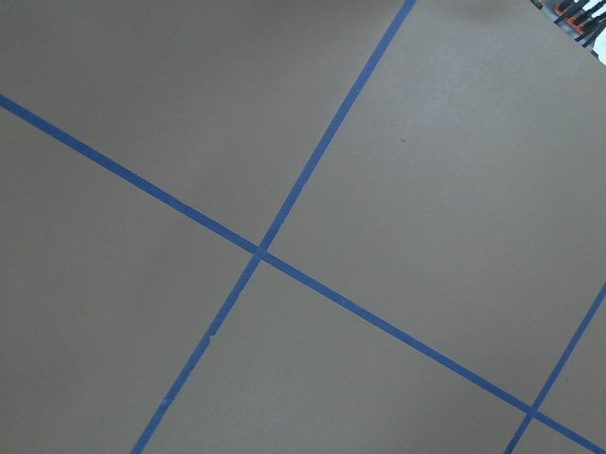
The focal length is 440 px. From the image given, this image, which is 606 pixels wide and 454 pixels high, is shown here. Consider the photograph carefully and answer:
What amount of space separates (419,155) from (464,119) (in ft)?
0.219

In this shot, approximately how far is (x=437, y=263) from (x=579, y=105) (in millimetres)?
254

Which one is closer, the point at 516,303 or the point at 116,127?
the point at 116,127

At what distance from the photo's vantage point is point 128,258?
0.445 metres

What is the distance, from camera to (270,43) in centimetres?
45.3

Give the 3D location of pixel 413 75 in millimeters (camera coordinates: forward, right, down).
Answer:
(483, 120, -170)

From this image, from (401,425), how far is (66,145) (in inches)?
18.58

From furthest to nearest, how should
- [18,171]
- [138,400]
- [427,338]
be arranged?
[427,338], [138,400], [18,171]

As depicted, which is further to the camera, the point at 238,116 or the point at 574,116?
the point at 574,116

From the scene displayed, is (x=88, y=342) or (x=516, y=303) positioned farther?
(x=516, y=303)

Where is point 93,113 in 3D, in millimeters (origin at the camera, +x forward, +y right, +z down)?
(428, -205, -113)

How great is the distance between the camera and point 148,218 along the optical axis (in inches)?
17.53

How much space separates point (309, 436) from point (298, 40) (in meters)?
0.432

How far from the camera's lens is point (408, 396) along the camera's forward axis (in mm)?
513

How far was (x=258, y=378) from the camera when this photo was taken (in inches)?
18.86

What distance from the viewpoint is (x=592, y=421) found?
0.562m

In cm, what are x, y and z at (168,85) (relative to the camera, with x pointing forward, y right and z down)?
(43.9, -13.5, -14.4)

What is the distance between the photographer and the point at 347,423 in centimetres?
50.2

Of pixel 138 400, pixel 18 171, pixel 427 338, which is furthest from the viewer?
pixel 427 338

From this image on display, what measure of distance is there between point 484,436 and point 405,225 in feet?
0.921

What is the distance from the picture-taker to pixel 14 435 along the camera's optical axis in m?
0.437

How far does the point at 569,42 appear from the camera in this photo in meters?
0.511

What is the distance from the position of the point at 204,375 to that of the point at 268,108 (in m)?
0.290
